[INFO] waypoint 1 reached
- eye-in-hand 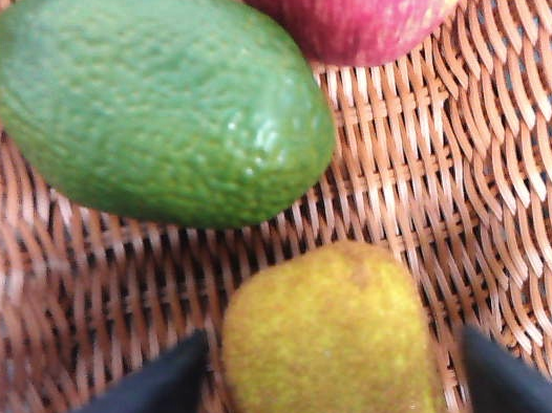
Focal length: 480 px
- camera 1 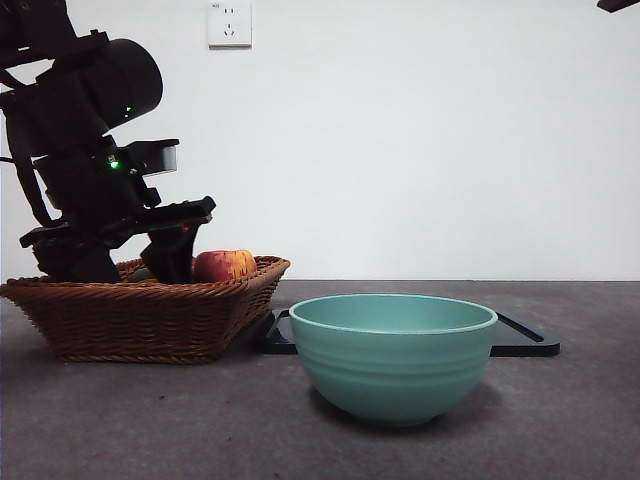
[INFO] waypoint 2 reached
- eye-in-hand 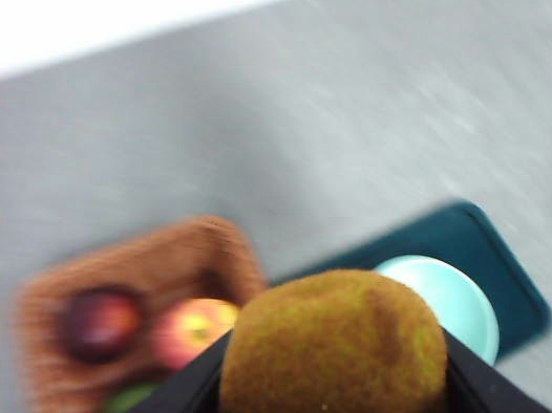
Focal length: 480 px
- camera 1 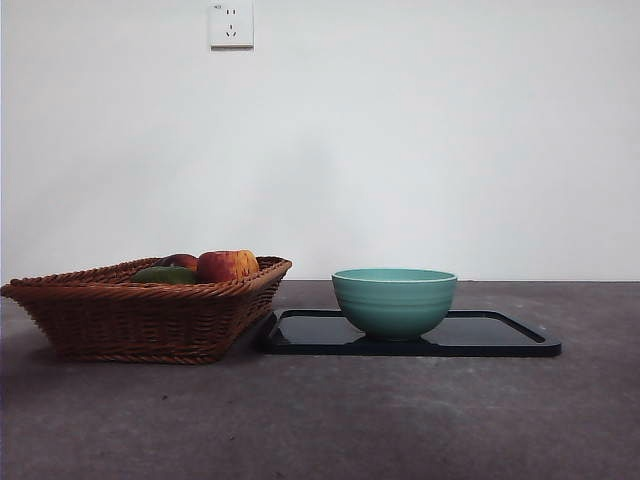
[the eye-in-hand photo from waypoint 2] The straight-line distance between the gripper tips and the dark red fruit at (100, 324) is 32.4 cm.
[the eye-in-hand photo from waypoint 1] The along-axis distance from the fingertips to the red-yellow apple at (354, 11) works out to 2.0 cm.
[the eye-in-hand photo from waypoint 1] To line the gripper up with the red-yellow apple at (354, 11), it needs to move 0.4 cm to the right.
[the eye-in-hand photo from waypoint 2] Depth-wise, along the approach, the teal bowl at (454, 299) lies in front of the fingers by 29.6 cm.
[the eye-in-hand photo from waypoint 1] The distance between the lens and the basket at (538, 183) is 14.1 cm.
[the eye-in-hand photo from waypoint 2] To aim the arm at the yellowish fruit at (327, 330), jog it 0.2 cm to the left and 2.1 cm up.
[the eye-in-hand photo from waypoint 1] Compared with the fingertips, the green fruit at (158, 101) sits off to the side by 3.8 cm to the left.
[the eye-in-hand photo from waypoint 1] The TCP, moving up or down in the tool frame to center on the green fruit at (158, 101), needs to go 6.0 cm up.
